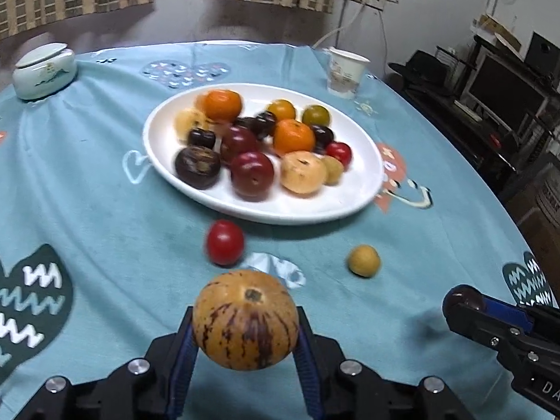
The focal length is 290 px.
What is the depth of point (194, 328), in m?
0.10
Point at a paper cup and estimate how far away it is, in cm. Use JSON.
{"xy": [344, 72], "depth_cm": 41.0}
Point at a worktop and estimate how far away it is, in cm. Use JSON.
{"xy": [96, 206], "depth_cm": 23.6}
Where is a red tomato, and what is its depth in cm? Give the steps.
Location: (225, 242)
Endpoints: (219, 266), (230, 221)
Apparent size = √((230 − 219)² + (266 − 221)²) = 46 px
Actual size ≈ 3.4 cm
Distance from the camera = focal length × actual size ÷ apparent size = 290 × 3.4 ÷ 46 = 21.4 cm
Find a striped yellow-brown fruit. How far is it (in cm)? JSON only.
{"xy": [245, 320], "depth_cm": 9.2}
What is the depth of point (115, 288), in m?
0.19
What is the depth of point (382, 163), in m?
0.27
